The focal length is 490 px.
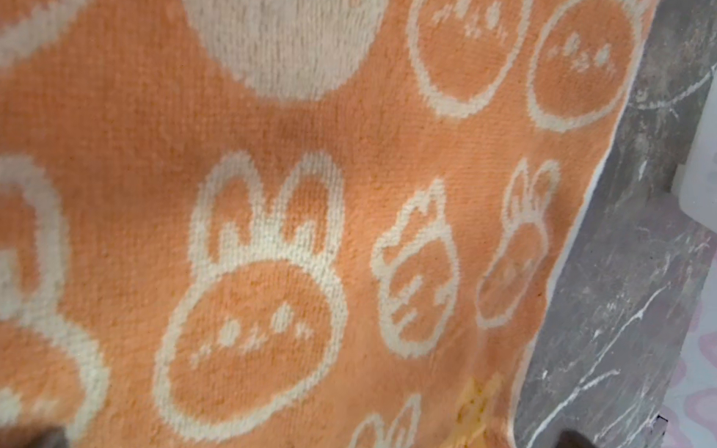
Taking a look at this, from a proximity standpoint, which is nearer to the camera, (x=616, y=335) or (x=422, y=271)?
(x=422, y=271)

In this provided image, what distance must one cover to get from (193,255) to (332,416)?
0.072 meters

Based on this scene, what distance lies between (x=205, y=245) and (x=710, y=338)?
697 mm

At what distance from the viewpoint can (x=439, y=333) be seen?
6.81 inches

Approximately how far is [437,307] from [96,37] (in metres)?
0.126

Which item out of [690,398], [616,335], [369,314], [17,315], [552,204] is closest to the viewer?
[17,315]

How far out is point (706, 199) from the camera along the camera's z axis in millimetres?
325

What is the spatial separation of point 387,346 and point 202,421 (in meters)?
0.059

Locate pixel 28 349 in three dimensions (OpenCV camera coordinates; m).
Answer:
(-0.057, 0.020, 0.081)

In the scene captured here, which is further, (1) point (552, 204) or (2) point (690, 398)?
(2) point (690, 398)

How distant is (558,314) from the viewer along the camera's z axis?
0.897 feet

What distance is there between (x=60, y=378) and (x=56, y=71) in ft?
0.169

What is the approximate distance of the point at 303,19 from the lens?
9.3cm

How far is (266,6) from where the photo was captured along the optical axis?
0.285ft

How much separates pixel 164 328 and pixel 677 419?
748 mm

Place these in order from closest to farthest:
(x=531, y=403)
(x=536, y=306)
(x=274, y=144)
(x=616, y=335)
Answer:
(x=274, y=144)
(x=536, y=306)
(x=531, y=403)
(x=616, y=335)

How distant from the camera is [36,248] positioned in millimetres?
76

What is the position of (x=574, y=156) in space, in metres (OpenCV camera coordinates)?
(0.080, -0.025, 0.195)

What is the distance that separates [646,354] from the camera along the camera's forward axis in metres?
0.463

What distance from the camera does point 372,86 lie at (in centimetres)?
11.2

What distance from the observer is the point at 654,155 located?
0.298 m

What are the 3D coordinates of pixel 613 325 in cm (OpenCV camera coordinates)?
(16.6, 6.1, 35.6)

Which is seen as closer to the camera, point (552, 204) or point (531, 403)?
point (552, 204)
